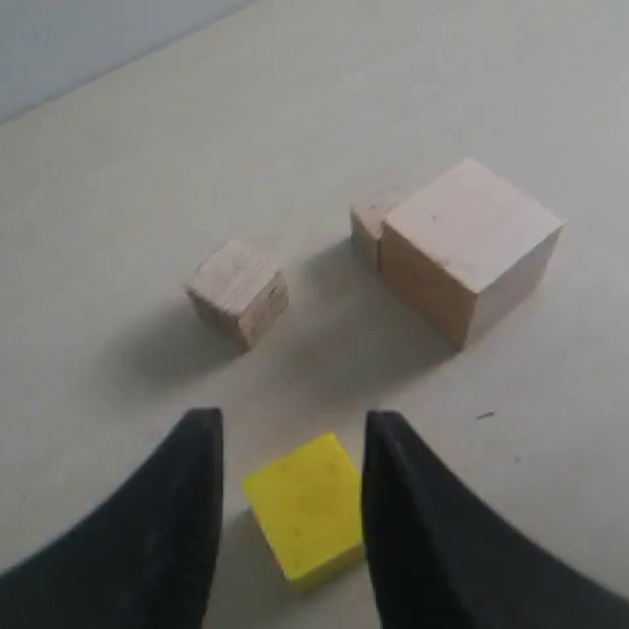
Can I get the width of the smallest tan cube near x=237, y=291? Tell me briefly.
I'd put it at 6.4 cm.

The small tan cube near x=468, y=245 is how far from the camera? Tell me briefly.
Maybe 39.9 cm.

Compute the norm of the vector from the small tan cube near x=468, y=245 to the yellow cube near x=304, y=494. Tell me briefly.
I'd say 17.9 cm.

